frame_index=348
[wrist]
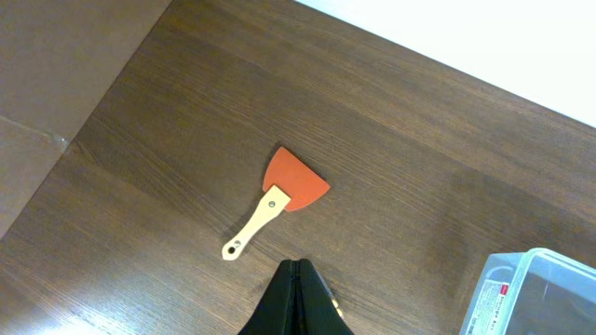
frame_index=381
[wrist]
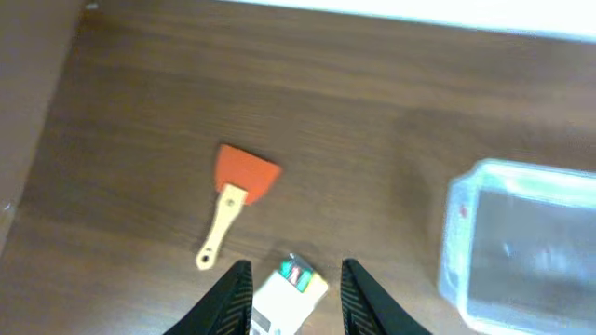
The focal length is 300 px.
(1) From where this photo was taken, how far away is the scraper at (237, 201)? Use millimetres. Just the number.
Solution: 449
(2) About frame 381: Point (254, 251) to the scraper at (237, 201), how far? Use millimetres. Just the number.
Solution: 79
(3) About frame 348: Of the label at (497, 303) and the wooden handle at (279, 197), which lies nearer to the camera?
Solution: label
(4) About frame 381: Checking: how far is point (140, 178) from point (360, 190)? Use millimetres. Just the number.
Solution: 350
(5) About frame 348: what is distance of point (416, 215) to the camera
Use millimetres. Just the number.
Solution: 454
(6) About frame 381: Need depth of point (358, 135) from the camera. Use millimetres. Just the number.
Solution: 469
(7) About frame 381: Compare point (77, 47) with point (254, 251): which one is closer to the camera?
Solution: point (254, 251)
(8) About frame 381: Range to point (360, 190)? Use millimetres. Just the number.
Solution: 453
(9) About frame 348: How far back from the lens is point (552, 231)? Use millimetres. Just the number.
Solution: 440
